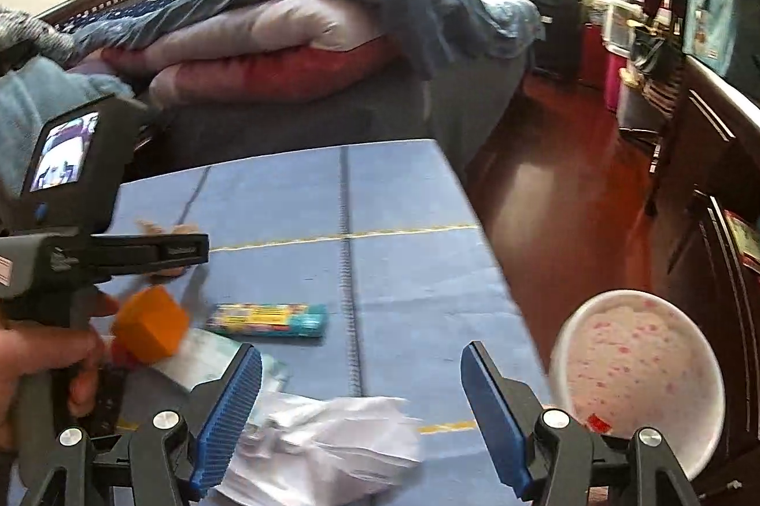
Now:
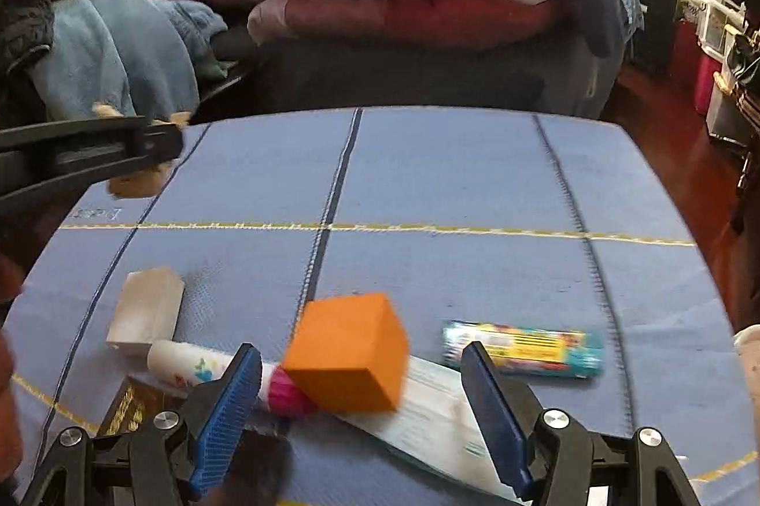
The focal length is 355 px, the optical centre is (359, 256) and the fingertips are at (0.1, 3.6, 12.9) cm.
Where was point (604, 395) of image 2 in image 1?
[330, 351]
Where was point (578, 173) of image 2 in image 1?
[361, 188]
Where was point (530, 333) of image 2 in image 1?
[266, 306]
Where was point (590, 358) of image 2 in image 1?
[309, 321]
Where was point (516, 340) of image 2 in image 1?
[254, 312]
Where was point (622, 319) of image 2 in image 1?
[359, 294]
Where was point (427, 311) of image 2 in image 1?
[211, 300]
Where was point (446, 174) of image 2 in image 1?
[252, 207]
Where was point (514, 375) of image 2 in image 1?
[257, 337]
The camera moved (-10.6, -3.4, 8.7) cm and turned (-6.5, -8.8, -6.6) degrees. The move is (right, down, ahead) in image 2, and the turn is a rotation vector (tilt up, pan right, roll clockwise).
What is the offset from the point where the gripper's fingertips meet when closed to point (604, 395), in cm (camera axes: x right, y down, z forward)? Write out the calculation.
Match in image 1: (330, 351)
Lens distortion: too large to triangulate
Depth by eye: about 13.0 cm
Right of the camera: about 11.7 cm
Down from the camera: about 6.7 cm
Offset = (right, down, depth) - fingertips = (11.7, 6.7, 13.0) - (0.1, 3.6, 12.9) = (11.6, 3.1, 0.1) cm
Between the fingers? no
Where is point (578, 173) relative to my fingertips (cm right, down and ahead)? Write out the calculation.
Match in image 1: (361, 188)
Lens distortion: too large to triangulate
Depth by eye: about 23.1 cm
Right of the camera: about 16.9 cm
Down from the camera: about -6.4 cm
Offset = (right, down, depth) - fingertips = (16.9, -6.4, 23.1) - (0.1, 3.6, 12.9) = (16.8, -10.0, 10.2) cm
Between the fingers? no
